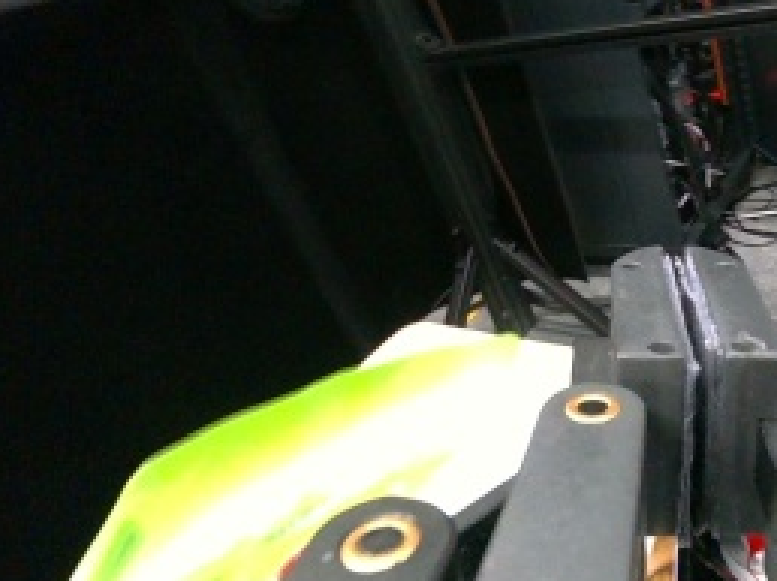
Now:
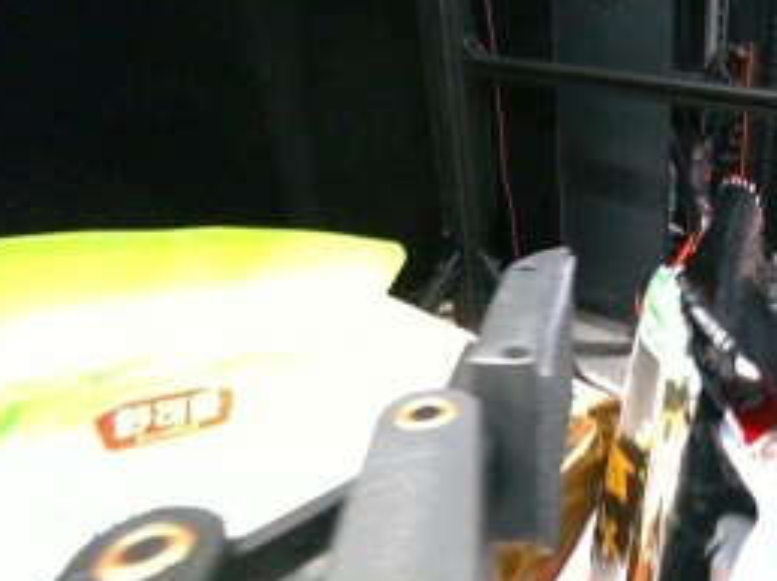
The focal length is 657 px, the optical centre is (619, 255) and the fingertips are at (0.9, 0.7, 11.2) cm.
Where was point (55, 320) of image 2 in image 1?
[225, 502]
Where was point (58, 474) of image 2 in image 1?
out of view
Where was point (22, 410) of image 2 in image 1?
out of view
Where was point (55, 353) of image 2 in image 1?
[232, 529]
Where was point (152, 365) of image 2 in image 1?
[317, 508]
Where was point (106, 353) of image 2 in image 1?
[274, 513]
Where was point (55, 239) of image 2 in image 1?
[210, 434]
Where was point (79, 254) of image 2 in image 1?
[235, 441]
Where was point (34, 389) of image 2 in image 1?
[221, 565]
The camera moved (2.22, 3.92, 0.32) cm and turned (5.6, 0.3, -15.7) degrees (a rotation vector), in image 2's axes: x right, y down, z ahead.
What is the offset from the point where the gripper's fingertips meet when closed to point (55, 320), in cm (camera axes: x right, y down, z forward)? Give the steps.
In image 1: (225, 502)
Lens distortion: small
With the camera's turn undone = (225, 502) rotated by (-5.6, -0.3, 15.7) degrees = (144, 455)
Shift in y = 455 - 320 = 135 px
Pixels from centre = 455 - 255 = 200 px
Depth = (focal length * move down - pixels from centre * move ahead) / shift = (657 * 3.92 - 200 * 0.32) / 135 = (2575.44 - 64) / 135 = 2511.44 / 135 = 18.6 cm
Right of the camera ~ -16.1 cm
Down from the camera ~ 1.9 cm
From the fingertips = (right, down, depth) - fingertips = (-16.1, 1.9, 18.6) - (0.9, 0.7, 11.2) = (-17.0, 1.2, 7.4) cm
Between the fingers? no
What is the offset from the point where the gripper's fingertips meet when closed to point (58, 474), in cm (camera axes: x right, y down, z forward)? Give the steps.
In image 1: out of view, so can't triangulate
Depth ~ 19.8 cm
Right of the camera ~ -17.1 cm
Down from the camera ~ 6.7 cm
From the fingertips = (right, down, depth) - fingertips = (-17.1, 6.7, 19.8) - (0.9, 0.7, 11.2) = (-18.0, 6.0, 8.6) cm
Between the fingers? no
